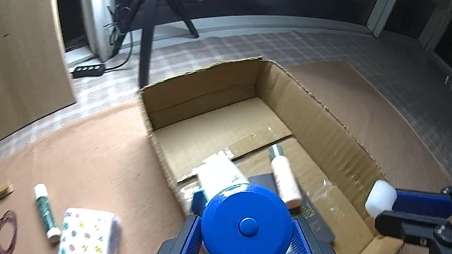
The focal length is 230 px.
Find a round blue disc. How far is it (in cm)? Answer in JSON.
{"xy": [246, 224], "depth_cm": 11.1}
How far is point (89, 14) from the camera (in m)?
0.247
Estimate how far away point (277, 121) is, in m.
0.284
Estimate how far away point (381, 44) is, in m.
0.641
